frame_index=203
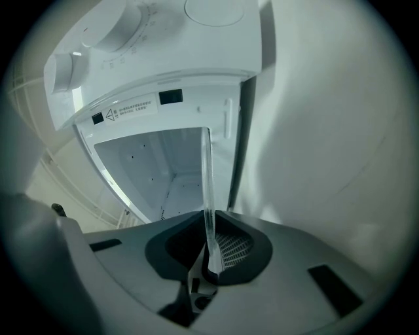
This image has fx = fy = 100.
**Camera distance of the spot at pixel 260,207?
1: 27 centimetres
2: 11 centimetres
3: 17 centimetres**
2

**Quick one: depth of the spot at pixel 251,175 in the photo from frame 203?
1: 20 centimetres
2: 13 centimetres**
2

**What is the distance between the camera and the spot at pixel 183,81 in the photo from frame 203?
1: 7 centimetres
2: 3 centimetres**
1

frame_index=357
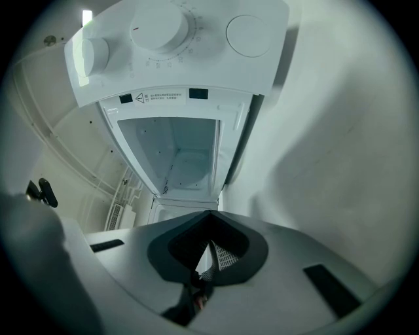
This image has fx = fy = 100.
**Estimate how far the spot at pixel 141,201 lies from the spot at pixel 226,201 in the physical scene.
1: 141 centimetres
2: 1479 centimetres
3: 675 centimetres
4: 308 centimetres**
4

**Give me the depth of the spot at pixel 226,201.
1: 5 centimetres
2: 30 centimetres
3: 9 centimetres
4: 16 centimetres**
2

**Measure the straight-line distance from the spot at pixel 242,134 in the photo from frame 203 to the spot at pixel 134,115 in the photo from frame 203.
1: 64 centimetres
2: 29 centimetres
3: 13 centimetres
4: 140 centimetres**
3

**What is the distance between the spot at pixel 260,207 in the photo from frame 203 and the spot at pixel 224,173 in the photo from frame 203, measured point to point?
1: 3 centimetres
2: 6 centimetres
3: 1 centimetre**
2

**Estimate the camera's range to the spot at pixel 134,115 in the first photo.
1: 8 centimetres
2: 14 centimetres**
1

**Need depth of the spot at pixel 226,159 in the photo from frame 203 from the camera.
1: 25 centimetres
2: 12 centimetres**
2

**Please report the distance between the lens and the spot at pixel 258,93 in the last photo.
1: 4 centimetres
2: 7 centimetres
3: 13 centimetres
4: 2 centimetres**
2

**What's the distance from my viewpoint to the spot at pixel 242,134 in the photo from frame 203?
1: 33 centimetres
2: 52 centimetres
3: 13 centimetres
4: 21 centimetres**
3

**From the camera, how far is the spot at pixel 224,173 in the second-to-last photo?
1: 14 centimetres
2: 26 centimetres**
1

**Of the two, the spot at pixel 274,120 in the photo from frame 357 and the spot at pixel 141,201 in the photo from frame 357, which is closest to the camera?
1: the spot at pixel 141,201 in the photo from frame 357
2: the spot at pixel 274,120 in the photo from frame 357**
2

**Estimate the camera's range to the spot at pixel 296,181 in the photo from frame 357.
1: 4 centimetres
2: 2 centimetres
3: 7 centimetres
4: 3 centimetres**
3

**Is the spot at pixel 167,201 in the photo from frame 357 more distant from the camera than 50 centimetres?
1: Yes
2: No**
2

